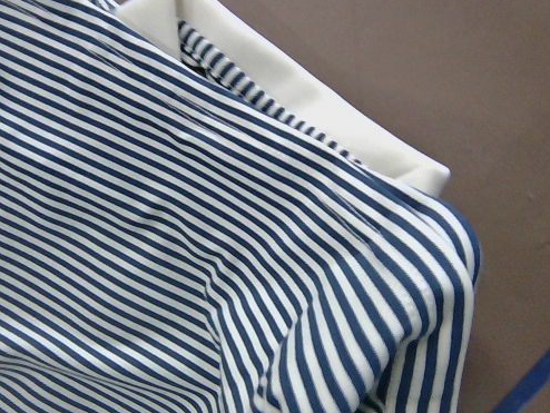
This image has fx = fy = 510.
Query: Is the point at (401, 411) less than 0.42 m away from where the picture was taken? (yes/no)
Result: yes
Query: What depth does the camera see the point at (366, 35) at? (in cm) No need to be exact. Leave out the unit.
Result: 27
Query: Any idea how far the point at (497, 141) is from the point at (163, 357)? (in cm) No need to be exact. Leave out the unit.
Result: 20
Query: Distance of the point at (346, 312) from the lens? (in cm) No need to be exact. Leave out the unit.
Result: 20
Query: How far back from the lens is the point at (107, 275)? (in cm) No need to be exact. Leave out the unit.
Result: 27
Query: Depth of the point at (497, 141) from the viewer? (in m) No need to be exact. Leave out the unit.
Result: 0.26
